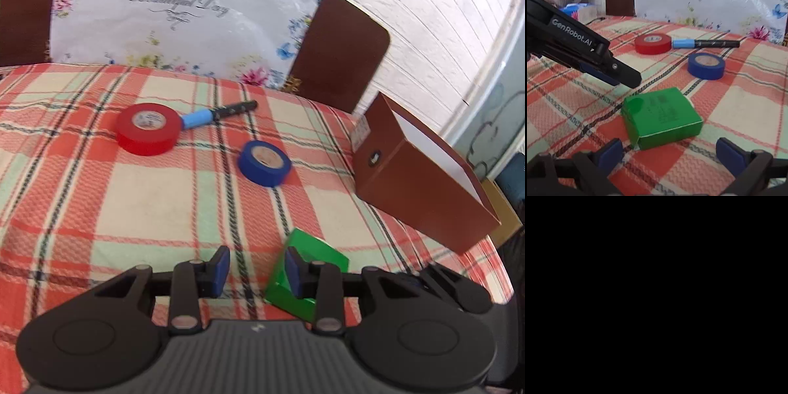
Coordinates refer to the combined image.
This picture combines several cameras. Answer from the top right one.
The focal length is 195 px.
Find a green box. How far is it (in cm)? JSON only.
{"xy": [663, 116], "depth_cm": 16.6}
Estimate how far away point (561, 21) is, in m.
0.102
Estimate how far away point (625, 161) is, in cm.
14.8
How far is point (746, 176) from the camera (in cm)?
6.9
